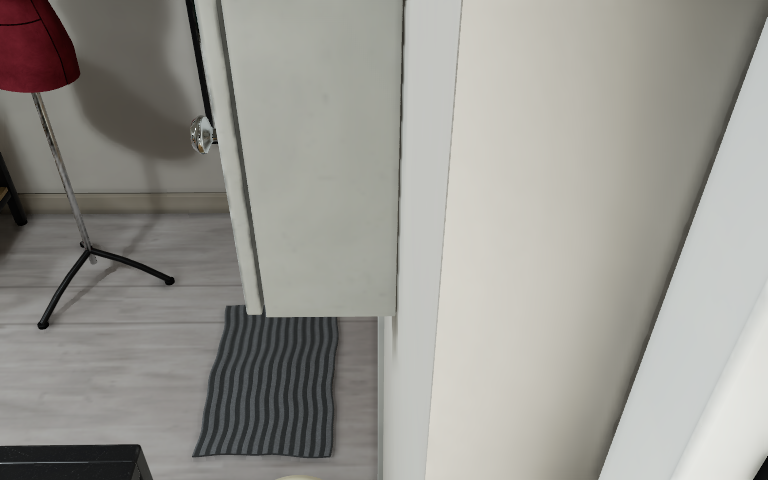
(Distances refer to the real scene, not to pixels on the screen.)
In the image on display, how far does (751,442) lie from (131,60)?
8.503 feet

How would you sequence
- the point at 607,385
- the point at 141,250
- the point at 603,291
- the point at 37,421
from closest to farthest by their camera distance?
the point at 603,291
the point at 607,385
the point at 37,421
the point at 141,250

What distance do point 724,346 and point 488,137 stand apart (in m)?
0.10

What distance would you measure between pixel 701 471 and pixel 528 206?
0.12 meters

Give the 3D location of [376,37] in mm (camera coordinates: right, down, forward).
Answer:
(-6, -150, 504)

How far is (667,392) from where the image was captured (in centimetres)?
25.4

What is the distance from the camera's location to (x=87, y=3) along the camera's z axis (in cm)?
235.6

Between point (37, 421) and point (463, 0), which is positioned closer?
point (463, 0)

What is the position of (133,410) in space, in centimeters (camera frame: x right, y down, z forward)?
(-77.8, 53.0, 211.2)

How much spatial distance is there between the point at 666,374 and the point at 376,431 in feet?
6.18

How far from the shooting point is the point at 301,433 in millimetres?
2043

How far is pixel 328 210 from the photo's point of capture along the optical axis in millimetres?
603

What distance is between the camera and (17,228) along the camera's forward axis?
2822 mm

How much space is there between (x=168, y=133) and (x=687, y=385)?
8.747ft

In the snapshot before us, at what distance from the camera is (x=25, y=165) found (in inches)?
108.76

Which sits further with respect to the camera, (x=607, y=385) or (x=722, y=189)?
(x=607, y=385)

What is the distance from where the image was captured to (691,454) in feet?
0.79

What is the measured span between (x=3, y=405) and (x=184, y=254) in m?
0.84

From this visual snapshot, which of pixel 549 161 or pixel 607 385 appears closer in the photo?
pixel 549 161

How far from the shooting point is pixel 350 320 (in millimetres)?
2421

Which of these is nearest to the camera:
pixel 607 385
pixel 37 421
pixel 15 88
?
pixel 607 385

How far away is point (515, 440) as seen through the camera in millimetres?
318

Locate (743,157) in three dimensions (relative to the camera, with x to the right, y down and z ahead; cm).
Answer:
(10.6, -2.4, 20.1)
